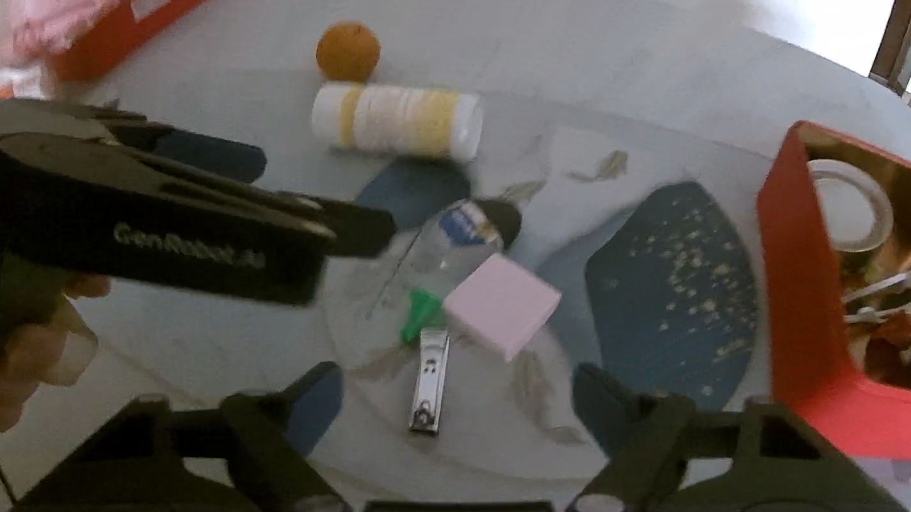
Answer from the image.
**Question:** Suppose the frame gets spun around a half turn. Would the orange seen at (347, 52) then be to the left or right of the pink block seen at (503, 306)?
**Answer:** right

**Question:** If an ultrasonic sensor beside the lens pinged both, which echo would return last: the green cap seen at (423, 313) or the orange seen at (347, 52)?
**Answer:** the orange

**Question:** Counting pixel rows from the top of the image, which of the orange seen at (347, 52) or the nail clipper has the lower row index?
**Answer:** the orange

